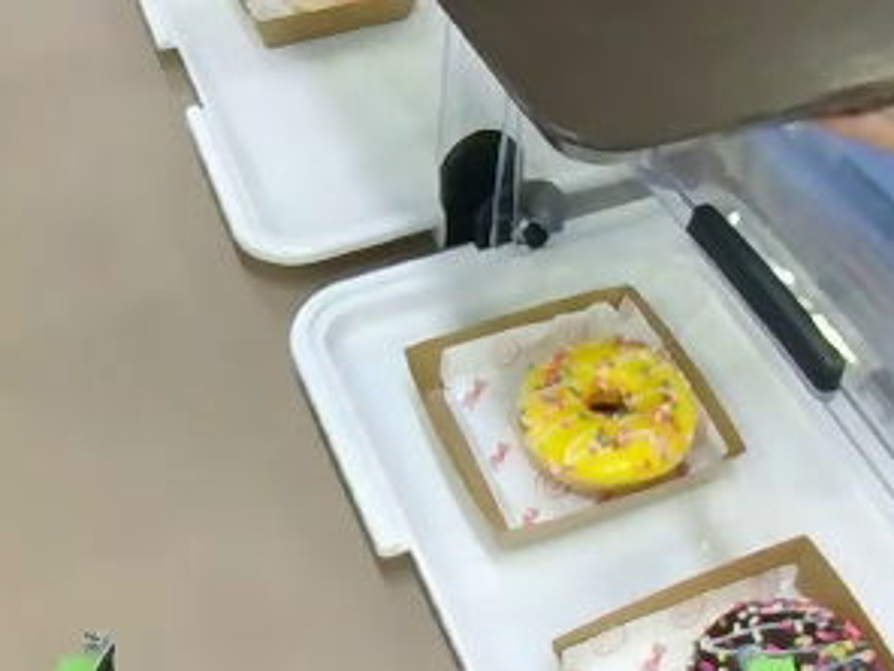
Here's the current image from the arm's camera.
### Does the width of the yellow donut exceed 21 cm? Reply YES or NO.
NO

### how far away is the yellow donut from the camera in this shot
It's roughly 55.6 cm from the lens.

